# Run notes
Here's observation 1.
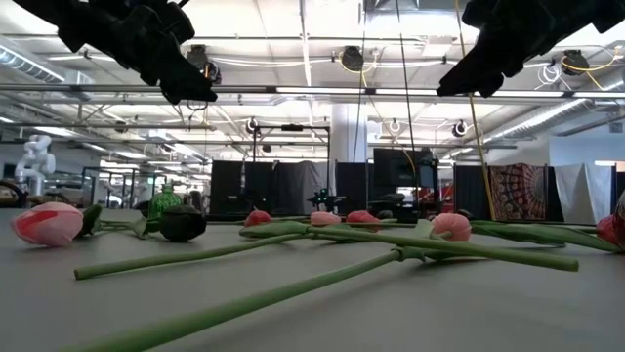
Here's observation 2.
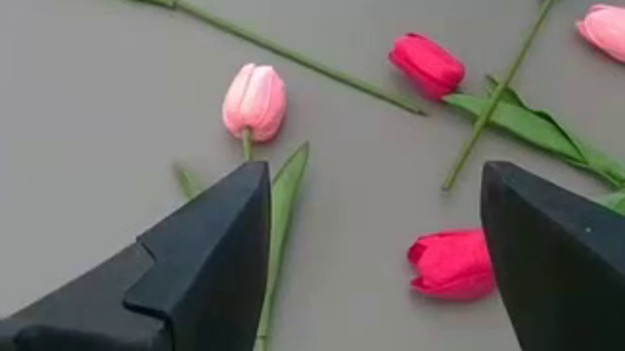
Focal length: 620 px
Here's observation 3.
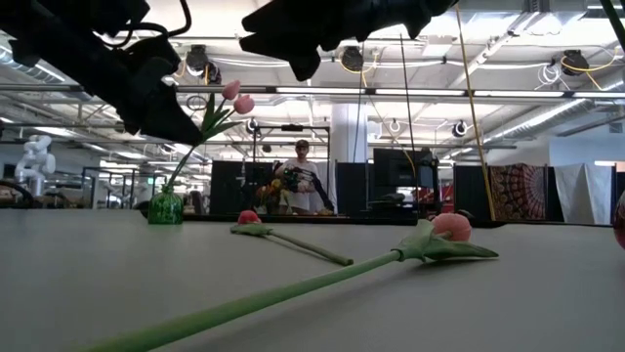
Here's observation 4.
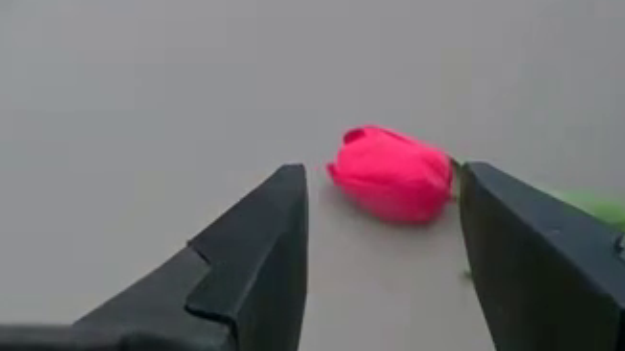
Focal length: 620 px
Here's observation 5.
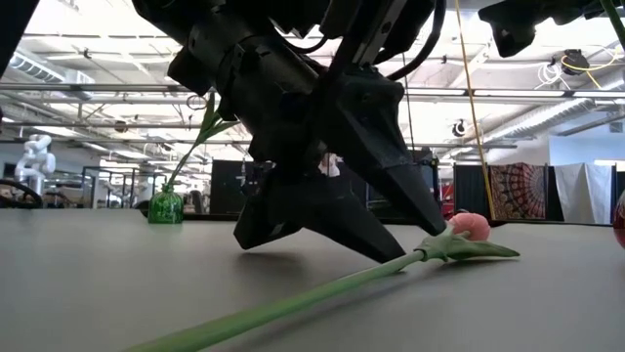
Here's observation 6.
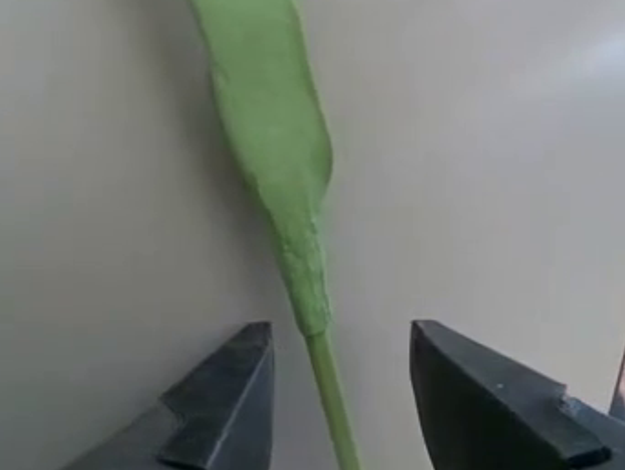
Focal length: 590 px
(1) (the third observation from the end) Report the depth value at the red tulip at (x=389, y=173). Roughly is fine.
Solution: about 9 inches
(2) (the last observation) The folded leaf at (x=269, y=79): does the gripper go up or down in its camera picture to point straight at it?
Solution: up
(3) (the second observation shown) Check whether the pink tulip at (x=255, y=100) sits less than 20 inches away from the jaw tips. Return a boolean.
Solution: true
